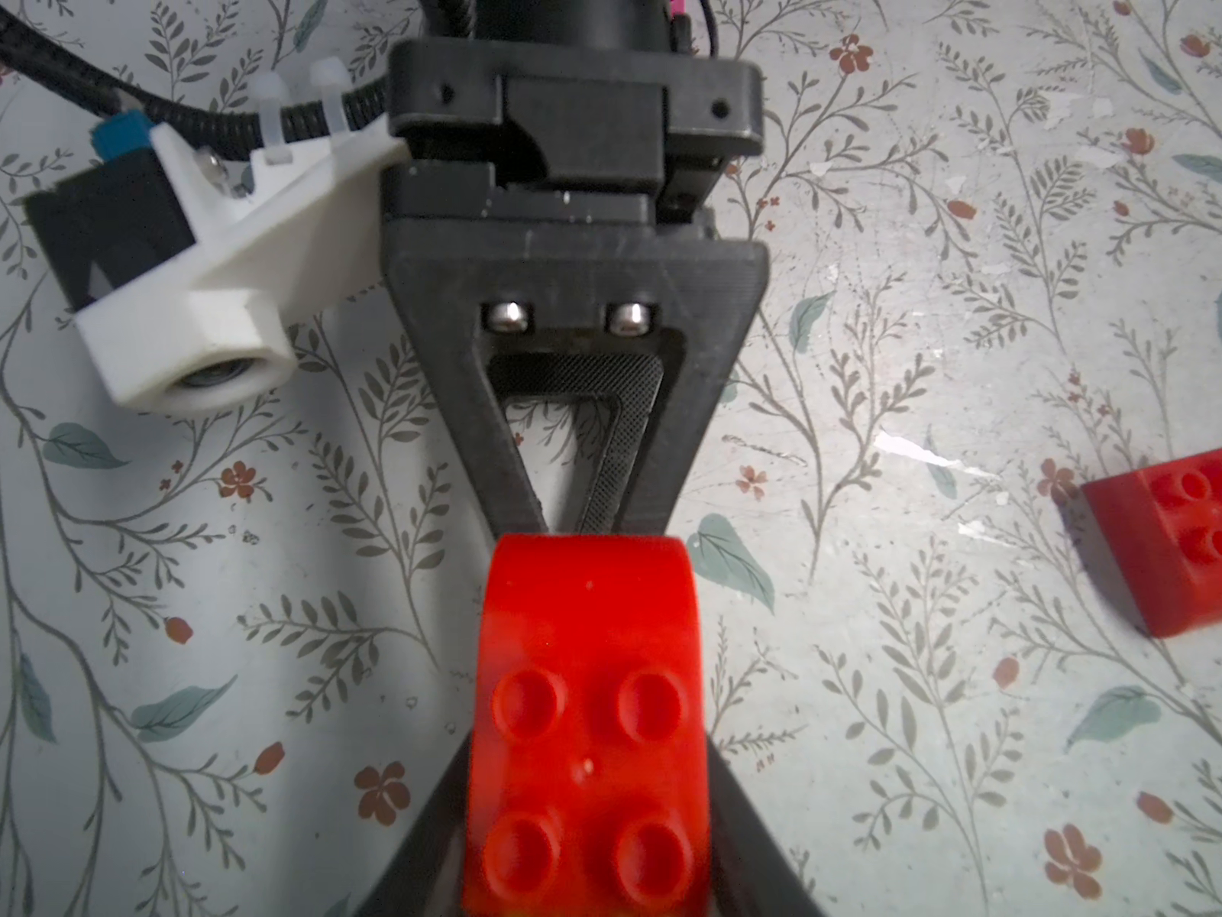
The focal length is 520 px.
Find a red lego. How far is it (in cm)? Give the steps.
Pixel: (589, 714)
Edge pixels: (474, 726), (703, 726)
Size in pixels = 703 - 474 = 229 px
True size ~ 3.1 cm
Distance from the camera = focal length * true size / size in pixels = 520 * 3.1 / 229 = 7.0 cm
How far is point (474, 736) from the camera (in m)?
0.07
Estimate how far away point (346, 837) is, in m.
0.15
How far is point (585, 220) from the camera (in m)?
0.09
